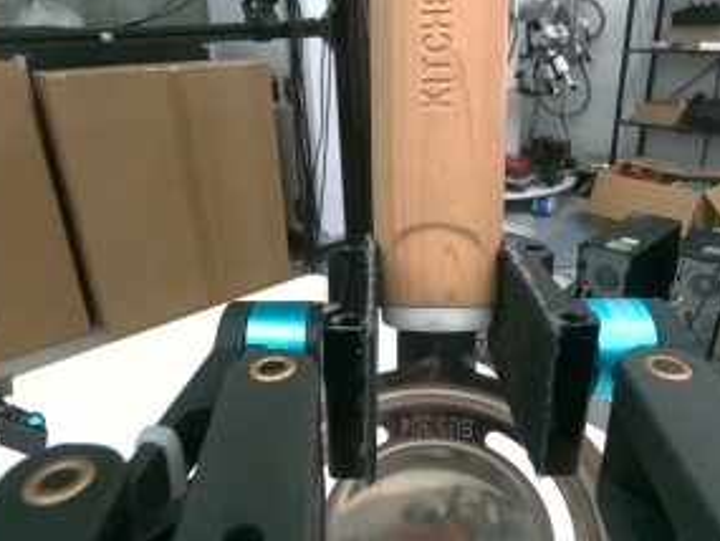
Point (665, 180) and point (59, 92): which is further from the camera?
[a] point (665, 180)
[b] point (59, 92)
a

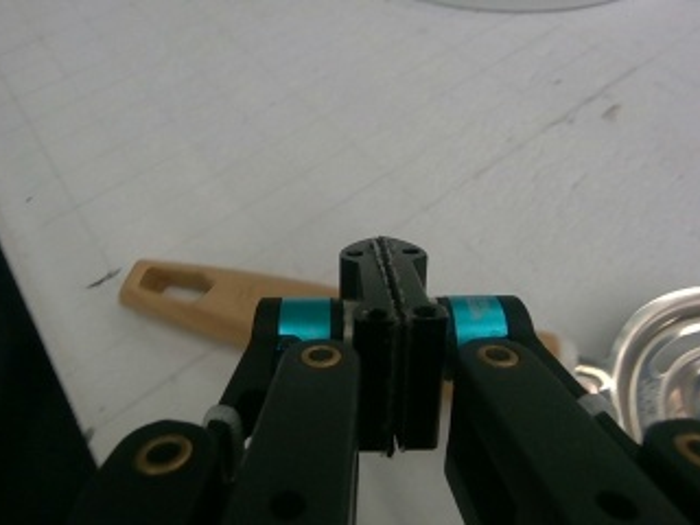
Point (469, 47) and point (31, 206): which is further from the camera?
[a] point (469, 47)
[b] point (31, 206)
a

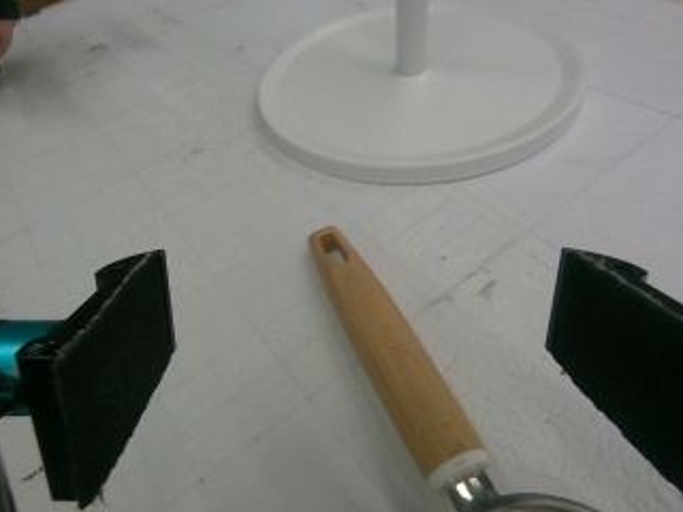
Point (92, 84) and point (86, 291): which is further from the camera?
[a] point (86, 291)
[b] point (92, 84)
b

